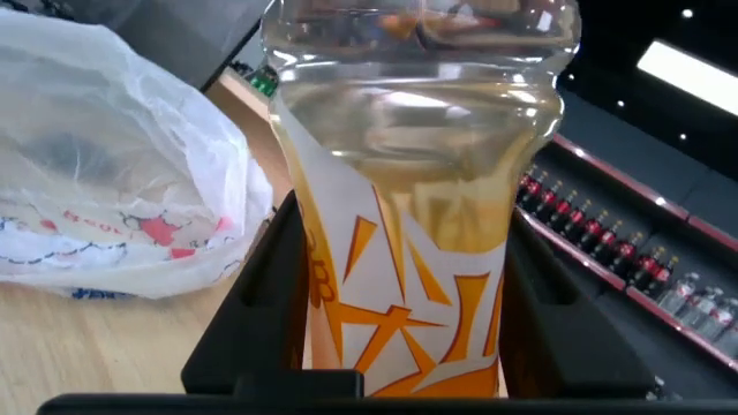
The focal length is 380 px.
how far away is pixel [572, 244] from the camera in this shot About 1690 millimetres.
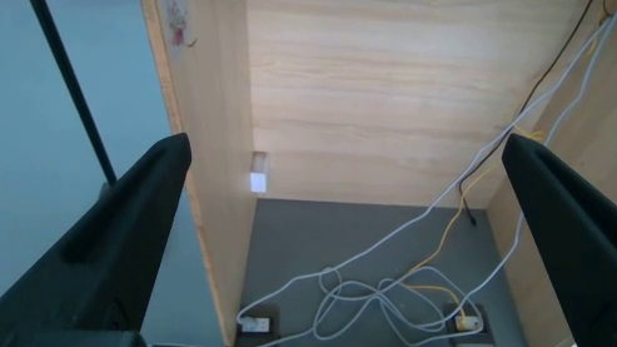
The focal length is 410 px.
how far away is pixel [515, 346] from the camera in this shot About 1056 millimetres.
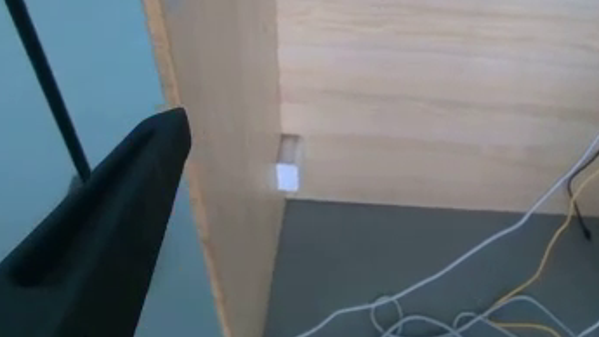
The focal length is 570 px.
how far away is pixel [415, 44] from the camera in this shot About 958 millimetres.
